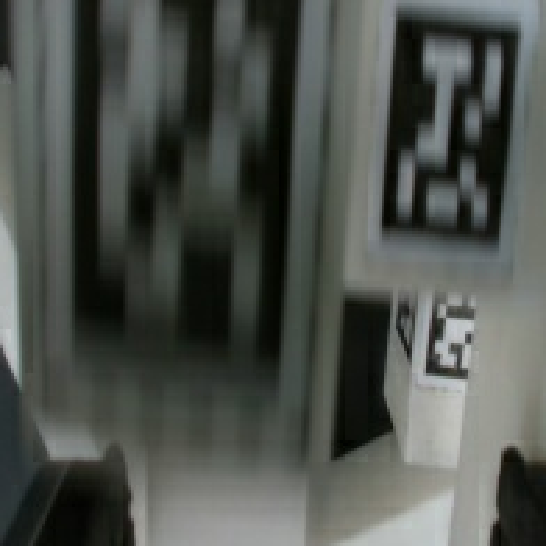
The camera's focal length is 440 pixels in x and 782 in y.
what depth is the surface at (338,522) at
Use a full sentence. -> From the viewpoint of this photo, the surface at (338,522) is 7.7 in away.
what depth is the surface at (377,316) at
Use a full sentence. -> From the viewpoint of this photo, the surface at (377,316) is 7.7 in away.
what depth is the surface at (360,544) at
Use a full sentence. -> From the viewpoint of this photo, the surface at (360,544) is 7.4 in away.
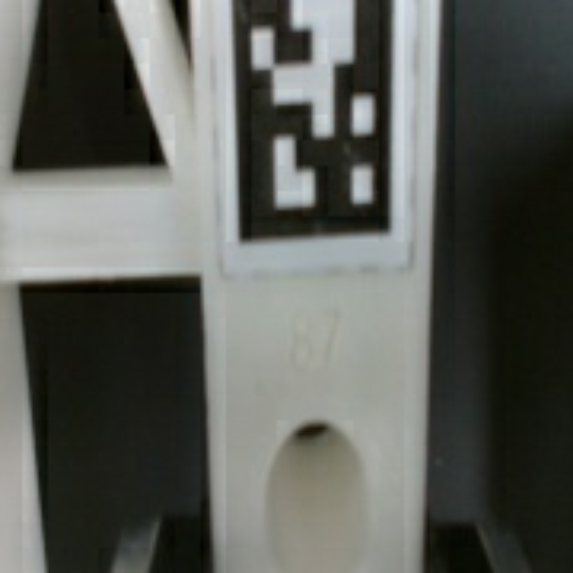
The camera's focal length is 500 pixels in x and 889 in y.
what depth is the surface at (549,237) at
Use a full sentence. -> From the viewpoint of this photo, the surface at (549,237) is 3.9 in away.
what depth is the surface at (561,434) at
Use a full sentence. -> From the viewpoint of this photo, the surface at (561,434) is 4.1 in away.
what depth is the surface at (128,466) at
Use a full sentence. -> From the viewpoint of this photo, the surface at (128,466) is 4.1 in away.
